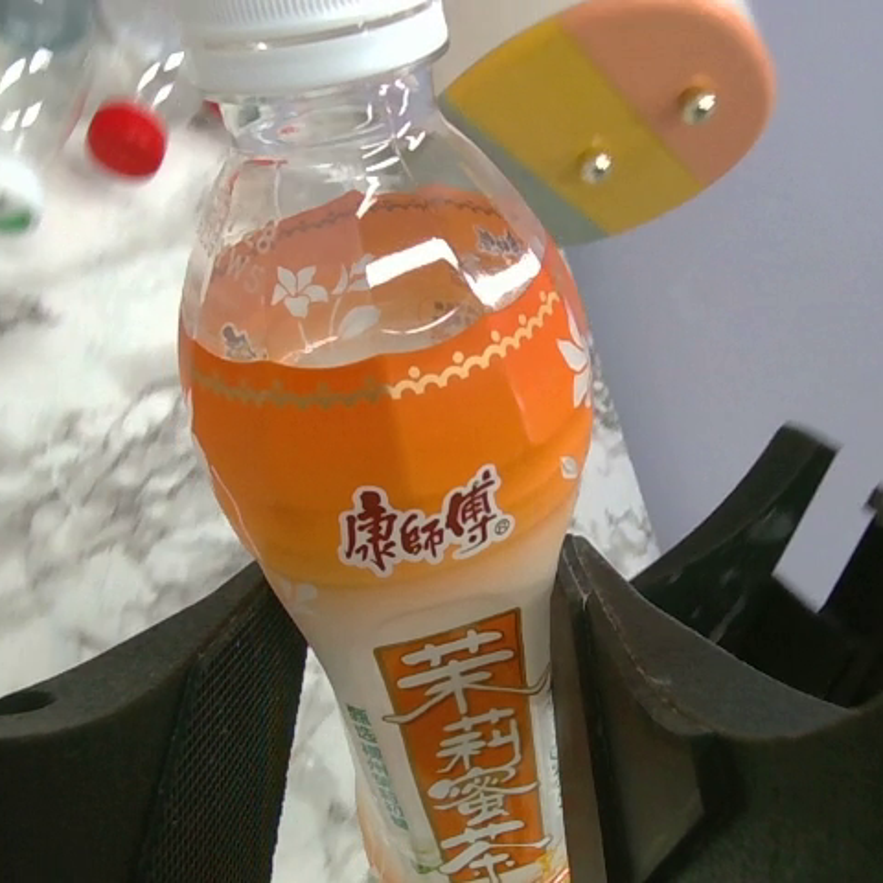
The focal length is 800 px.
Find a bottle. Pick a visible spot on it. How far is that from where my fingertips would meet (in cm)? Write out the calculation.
Where the fingertips would meet: pixel (427, 551), depth ≈ 14.9 cm
Bottle: pixel (387, 354), depth ≈ 8.7 cm
Forward = object depth - fingertip depth = 8.7 - 14.9 = -6.2 cm
Right of the fingertips ≈ -0.1 cm
Down from the fingertips ≈ -2.9 cm
Distance = √(forward² + right² + down²) = √((-6.2)² + (-0.1)² + (-2.9)²) = 6.8 cm
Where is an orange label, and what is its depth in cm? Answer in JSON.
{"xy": [457, 685], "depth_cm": 12.1}
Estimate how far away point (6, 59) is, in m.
0.35
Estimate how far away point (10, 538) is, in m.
0.30
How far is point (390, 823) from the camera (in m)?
0.15
